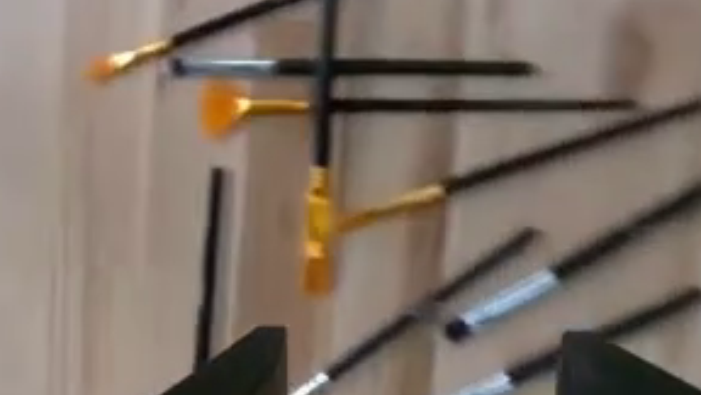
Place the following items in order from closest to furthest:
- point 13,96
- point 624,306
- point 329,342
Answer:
point 624,306, point 329,342, point 13,96

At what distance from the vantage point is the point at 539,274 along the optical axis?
316 millimetres

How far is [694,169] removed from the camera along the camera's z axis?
30.8cm

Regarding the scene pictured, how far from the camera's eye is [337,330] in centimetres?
33.4

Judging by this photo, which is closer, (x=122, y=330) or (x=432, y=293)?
(x=432, y=293)

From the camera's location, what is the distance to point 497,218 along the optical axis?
0.321m

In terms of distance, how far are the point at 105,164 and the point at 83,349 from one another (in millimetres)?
84

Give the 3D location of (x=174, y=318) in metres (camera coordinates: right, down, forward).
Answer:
(-0.078, 0.053, 0.346)

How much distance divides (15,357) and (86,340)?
0.121 ft

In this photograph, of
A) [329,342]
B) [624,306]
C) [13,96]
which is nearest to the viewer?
[624,306]

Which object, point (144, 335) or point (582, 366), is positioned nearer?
point (582, 366)

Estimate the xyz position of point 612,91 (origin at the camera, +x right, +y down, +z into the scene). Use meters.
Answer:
(0.103, -0.041, 0.313)

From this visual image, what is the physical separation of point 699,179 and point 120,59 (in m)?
0.245

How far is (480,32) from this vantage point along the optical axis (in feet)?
1.055

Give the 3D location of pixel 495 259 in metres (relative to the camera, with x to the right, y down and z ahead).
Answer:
(0.059, 0.025, 0.320)

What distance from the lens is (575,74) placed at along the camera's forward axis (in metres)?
0.315

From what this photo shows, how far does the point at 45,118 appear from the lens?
0.356 metres

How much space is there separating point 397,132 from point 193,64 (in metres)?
0.093

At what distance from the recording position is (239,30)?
33.9 centimetres

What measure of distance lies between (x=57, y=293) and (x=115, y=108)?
0.289ft

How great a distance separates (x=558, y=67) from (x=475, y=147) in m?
0.045

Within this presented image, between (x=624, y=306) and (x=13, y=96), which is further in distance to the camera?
(x=13, y=96)

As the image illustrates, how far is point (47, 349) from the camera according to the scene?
357mm
